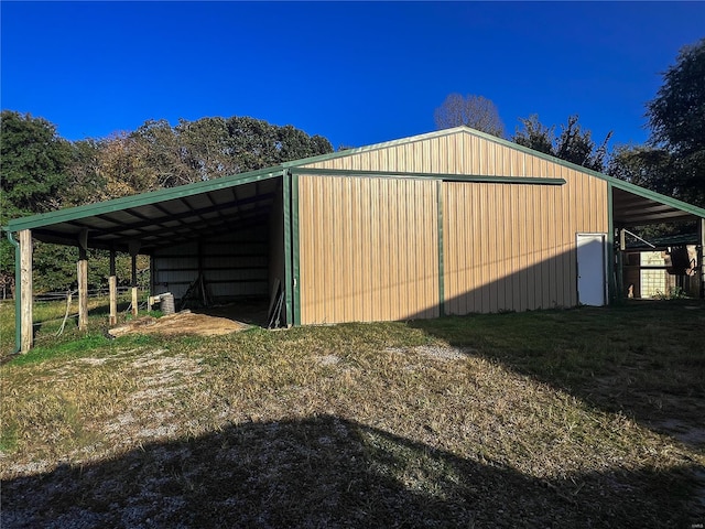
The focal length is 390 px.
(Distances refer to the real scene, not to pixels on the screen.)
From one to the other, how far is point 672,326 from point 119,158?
82.7ft

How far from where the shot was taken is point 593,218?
9.58m

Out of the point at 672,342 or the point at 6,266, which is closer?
the point at 672,342

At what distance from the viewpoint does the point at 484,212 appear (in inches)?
354

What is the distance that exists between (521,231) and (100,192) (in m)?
21.9

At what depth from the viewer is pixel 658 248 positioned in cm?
1309

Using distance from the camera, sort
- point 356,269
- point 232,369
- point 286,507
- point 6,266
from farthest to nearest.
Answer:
point 6,266 > point 356,269 > point 232,369 > point 286,507

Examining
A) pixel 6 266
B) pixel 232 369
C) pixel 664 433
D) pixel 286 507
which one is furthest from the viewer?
pixel 6 266

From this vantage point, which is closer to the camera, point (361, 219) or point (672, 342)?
point (672, 342)

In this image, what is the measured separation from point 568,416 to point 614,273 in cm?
856

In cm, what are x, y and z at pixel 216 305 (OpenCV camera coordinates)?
(-508, 154, 1459)

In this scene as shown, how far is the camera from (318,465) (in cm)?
248

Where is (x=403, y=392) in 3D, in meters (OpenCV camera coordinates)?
(0.50, 1.24, 3.78)

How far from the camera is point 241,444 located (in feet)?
9.17

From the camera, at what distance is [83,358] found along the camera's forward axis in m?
5.73

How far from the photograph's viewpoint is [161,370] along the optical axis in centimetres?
491

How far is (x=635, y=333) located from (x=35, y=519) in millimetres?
7619

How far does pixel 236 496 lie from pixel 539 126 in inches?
999

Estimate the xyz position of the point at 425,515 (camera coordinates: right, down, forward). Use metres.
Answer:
(0.37, 1.26, 1.97)

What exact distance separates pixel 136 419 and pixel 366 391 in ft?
6.73

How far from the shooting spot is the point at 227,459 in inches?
102

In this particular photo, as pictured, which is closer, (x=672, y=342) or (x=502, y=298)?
(x=672, y=342)

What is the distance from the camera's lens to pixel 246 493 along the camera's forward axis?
7.27 ft
